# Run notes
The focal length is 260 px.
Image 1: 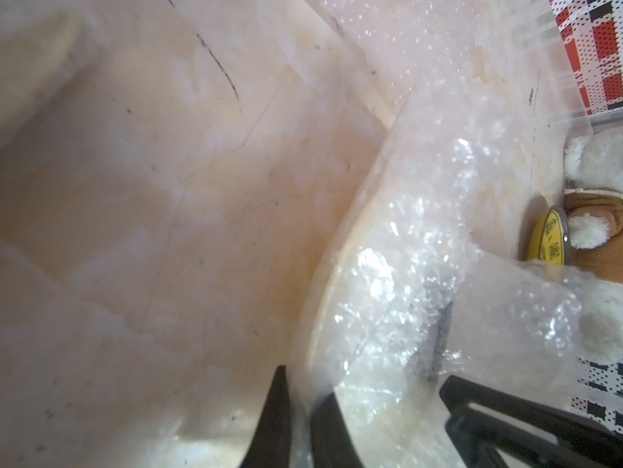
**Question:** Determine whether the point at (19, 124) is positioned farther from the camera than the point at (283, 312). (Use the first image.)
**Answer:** nope

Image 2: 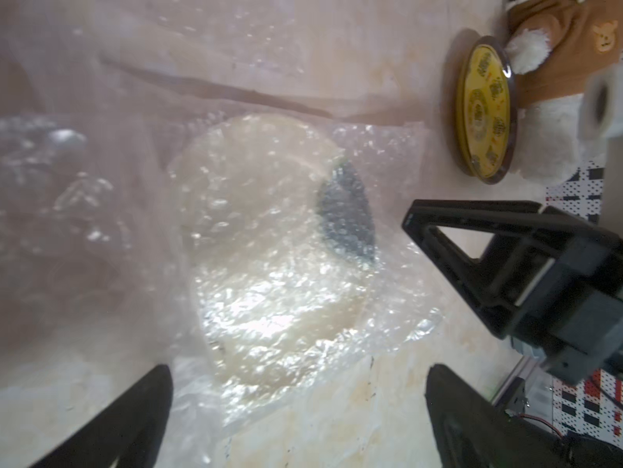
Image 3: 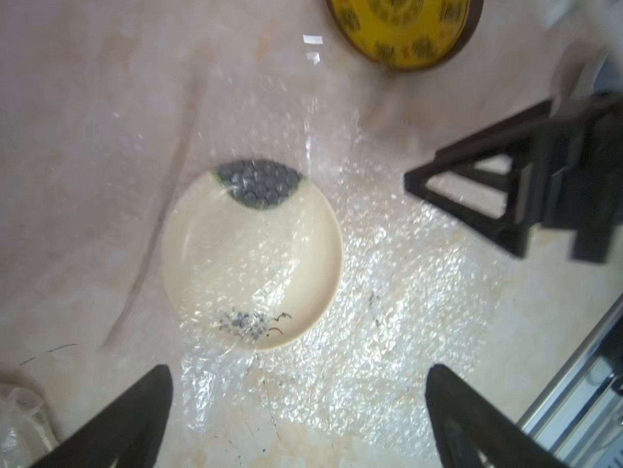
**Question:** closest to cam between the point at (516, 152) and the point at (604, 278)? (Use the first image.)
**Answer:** the point at (516, 152)

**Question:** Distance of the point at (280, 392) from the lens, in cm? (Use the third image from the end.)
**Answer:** 7.8 cm

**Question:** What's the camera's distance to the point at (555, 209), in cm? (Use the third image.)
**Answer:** 13.7 cm

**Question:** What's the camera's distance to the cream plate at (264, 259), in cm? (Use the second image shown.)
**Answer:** 16.2 cm

